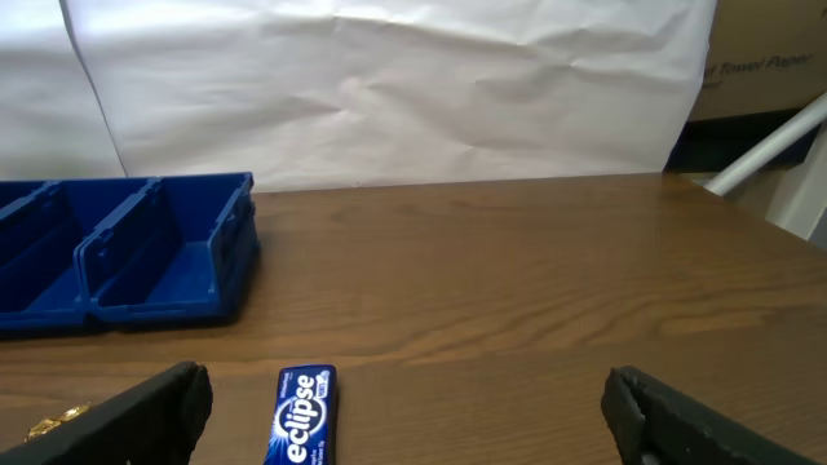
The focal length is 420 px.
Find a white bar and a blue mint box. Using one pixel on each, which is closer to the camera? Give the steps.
White bar: pixel (756, 160), depth ≈ 77.6 cm
Blue mint box: pixel (303, 432), depth ≈ 25.1 cm
Comparison: 25.1 < 77.6
Closer to the camera: blue mint box
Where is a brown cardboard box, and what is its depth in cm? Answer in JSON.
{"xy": [765, 75], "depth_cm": 69.5}
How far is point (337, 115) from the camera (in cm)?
56.3
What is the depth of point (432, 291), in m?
0.41
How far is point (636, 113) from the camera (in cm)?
61.9
